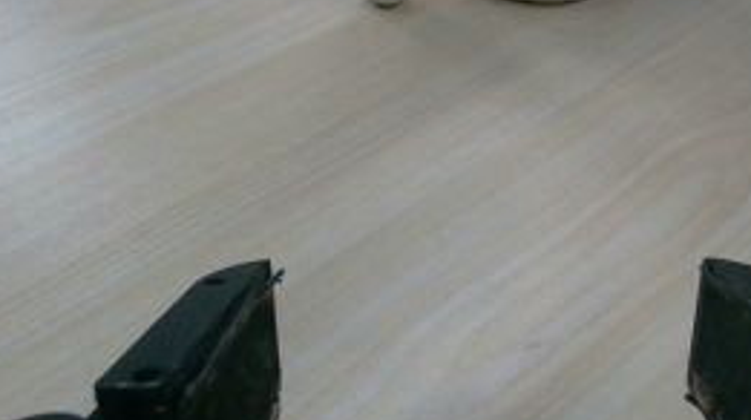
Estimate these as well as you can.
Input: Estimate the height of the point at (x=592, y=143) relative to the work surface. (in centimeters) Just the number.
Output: 0.0
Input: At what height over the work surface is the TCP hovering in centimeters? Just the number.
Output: 3.7
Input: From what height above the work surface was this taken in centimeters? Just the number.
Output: 13.2
